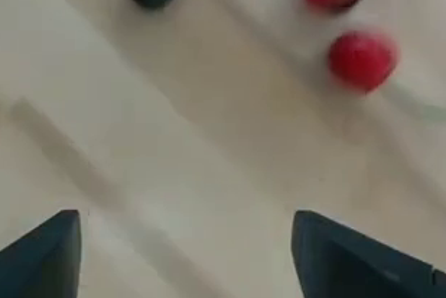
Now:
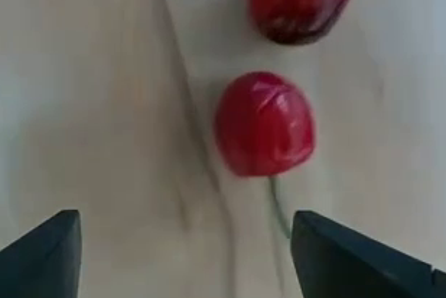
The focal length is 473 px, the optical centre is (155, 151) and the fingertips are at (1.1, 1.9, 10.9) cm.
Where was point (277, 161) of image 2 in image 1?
[380, 74]
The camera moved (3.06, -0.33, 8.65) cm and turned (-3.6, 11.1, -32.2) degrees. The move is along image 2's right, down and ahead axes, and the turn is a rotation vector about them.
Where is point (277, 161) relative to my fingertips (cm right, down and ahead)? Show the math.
Match in image 1: (380, 74)
Lens distortion: small, but the shift is too small to rely on once the turn is undone
Depth: about 11.2 cm
Right of the camera = (x - centre x) * depth / focal length = (277 - 155) * 11.2 / 473 = 2.9 cm
Down from the camera = (y - centre y) * depth / focal length = (161 - 151) * 11.2 / 473 = 0.2 cm
Offset = (right, down, depth) - fingertips = (2.9, 0.2, 11.2) - (1.1, 1.9, 10.9) = (1.8, -1.7, 0.3) cm
Between the fingers? maybe
